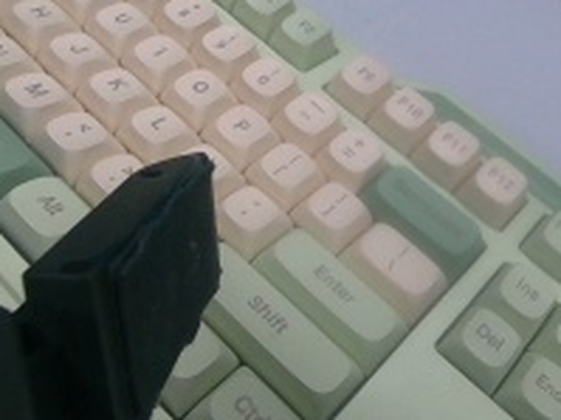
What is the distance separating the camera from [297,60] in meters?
0.209

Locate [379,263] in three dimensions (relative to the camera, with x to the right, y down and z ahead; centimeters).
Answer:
(2.7, 1.4, 16.4)

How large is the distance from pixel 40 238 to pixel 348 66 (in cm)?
10.6

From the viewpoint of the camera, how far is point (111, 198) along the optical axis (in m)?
0.088

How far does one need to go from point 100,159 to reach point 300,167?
5.3 centimetres

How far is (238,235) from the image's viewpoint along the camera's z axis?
0.541 feet

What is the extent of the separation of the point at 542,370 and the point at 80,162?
132 millimetres

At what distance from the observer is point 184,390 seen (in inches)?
5.53

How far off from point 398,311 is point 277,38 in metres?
0.104

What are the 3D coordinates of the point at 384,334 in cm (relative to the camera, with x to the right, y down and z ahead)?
(2.6, 3.1, 15.2)

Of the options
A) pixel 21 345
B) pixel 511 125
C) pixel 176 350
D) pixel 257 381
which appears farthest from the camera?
pixel 511 125

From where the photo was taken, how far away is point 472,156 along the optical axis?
0.186 metres

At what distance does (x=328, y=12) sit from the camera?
0.936ft

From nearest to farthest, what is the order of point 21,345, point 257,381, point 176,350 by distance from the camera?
point 21,345 < point 176,350 < point 257,381

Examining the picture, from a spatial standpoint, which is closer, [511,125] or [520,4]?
[511,125]

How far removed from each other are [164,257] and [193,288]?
12 mm

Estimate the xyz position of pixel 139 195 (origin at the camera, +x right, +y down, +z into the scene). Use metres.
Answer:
(-0.019, -0.002, 0.088)

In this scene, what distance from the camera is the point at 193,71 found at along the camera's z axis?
19.5 centimetres

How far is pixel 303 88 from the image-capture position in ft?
0.668

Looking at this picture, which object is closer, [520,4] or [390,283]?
[390,283]

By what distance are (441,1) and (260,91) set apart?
0.557 ft

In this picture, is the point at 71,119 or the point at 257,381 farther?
the point at 71,119

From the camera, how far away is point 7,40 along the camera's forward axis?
0.192 meters
